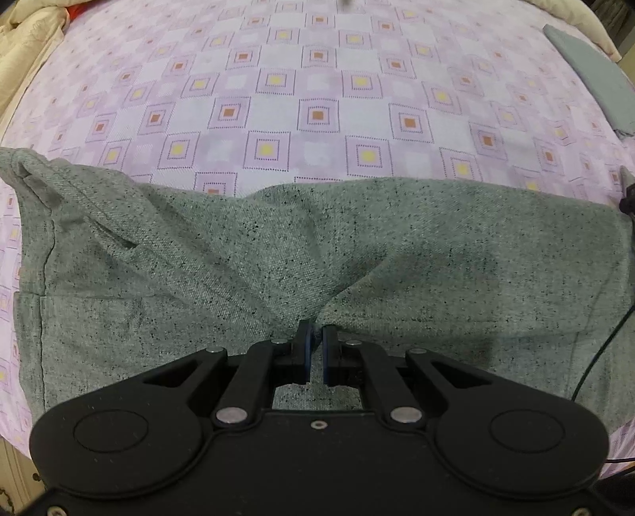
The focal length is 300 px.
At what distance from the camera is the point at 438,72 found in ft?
0.724

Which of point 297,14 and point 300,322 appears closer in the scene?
point 300,322

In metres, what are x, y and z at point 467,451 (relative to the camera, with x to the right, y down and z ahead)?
(0.030, 0.038, 0.046)

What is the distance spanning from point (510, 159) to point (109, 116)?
14.57 inches

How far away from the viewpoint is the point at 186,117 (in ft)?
0.674

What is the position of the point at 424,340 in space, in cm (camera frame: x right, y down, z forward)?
(5.6, 4.0, 14.8)

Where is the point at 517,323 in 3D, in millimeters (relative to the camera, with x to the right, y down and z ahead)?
(119, 35, 148)

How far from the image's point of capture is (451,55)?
23.0cm

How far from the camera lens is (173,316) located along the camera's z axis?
0.155 m

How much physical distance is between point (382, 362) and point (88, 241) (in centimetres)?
20.2

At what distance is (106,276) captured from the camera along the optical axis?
0.161 metres

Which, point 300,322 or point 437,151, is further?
point 437,151

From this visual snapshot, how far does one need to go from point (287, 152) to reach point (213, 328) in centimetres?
12.6

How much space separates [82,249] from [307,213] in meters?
0.164

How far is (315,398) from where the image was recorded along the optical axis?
145 millimetres

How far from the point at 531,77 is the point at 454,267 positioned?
0.966 ft

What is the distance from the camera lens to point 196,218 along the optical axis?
0.162 meters

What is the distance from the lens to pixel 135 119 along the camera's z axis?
0.207 metres

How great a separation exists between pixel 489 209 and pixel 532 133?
135 mm

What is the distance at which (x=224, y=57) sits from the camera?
225 mm

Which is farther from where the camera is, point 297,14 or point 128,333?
point 297,14
